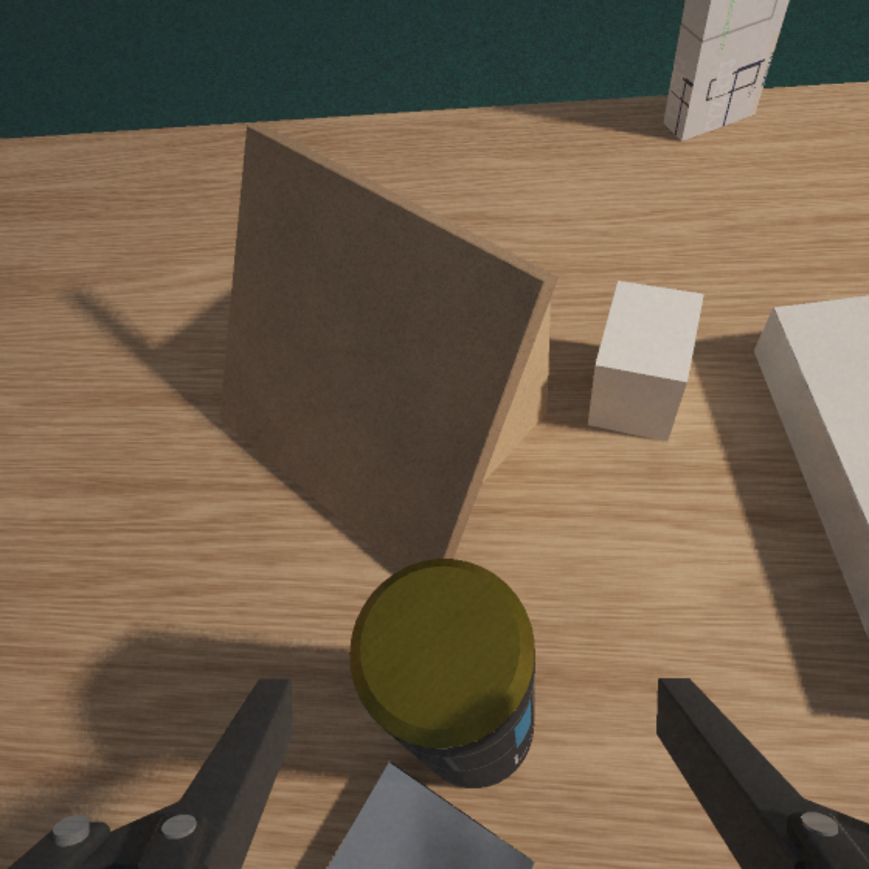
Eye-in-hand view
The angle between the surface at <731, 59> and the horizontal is 90 deg.
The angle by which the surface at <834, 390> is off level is 0 deg.
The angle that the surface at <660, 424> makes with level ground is 90 deg.
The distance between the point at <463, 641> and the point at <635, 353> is 0.193 metres.
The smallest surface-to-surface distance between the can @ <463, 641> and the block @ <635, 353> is 0.139 metres.
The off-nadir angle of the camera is 32 deg.
